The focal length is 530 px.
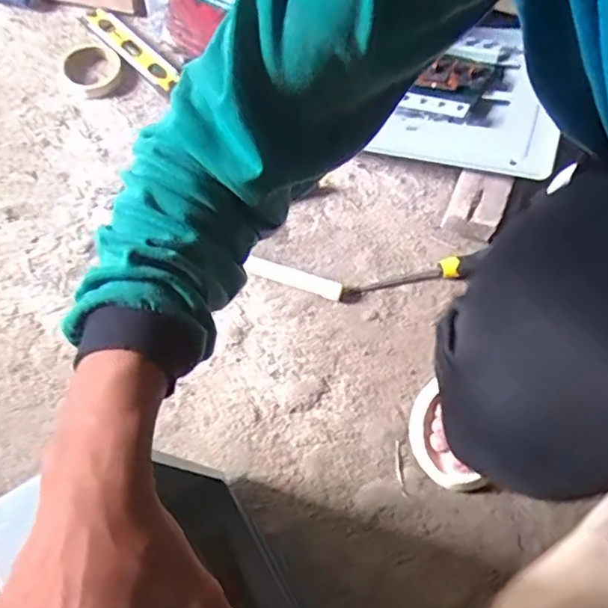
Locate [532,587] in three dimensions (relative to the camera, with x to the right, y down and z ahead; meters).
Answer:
(0.206, 0.256, 0.482)

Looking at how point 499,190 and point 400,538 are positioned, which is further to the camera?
point 499,190

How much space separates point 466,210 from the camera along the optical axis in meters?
0.66

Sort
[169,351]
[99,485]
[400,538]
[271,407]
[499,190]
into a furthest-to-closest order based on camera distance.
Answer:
[499,190] > [271,407] > [400,538] > [169,351] > [99,485]

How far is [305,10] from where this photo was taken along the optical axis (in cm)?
26.5

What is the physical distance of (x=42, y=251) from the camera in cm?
67.7

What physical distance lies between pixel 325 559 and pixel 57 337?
0.40 metres

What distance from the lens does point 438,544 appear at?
0.56 metres

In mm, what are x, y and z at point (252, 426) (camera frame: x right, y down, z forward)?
(-59, 139, 601)

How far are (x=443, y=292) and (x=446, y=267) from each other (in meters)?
0.03

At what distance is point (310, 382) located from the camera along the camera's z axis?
0.62m

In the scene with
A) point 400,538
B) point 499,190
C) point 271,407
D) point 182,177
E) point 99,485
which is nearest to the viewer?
point 99,485

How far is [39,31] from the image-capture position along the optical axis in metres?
0.82

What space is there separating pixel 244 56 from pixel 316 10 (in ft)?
0.14

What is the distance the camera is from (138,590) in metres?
0.22

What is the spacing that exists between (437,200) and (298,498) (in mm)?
428

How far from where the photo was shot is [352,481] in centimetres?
57.9

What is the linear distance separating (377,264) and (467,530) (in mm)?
327

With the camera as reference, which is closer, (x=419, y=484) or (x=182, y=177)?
(x=182, y=177)

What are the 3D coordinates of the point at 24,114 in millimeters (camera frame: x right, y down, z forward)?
(-405, -275, 769)

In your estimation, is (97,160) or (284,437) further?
(97,160)

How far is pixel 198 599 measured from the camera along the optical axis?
233 mm

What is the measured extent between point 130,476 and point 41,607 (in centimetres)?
6.3
